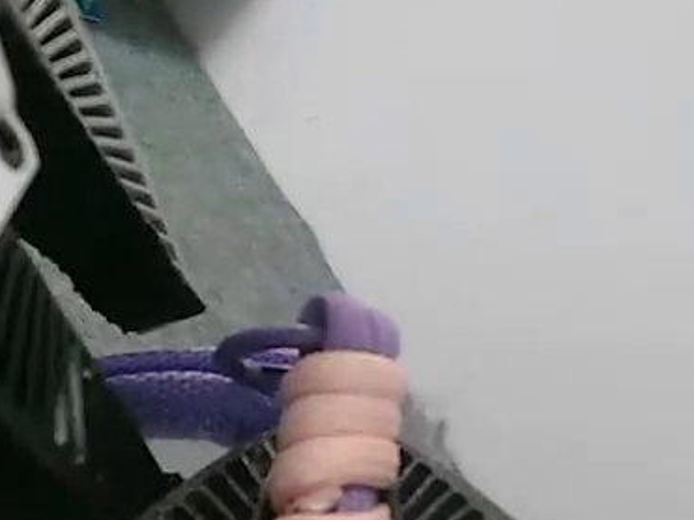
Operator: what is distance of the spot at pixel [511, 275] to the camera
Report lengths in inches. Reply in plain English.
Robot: 21.4 in from the camera.
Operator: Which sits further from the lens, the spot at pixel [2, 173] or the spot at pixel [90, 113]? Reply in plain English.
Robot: the spot at pixel [90, 113]
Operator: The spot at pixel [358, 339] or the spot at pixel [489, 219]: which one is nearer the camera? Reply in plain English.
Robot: I'd say the spot at pixel [358, 339].
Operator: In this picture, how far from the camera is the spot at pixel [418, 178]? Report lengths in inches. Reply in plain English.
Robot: Roughly 22.7 in from the viewpoint.
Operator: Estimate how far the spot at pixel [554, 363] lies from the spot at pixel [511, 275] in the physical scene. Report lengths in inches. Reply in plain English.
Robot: It's about 2.5 in.
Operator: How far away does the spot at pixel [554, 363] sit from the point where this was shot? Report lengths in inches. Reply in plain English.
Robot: About 20.9 in.
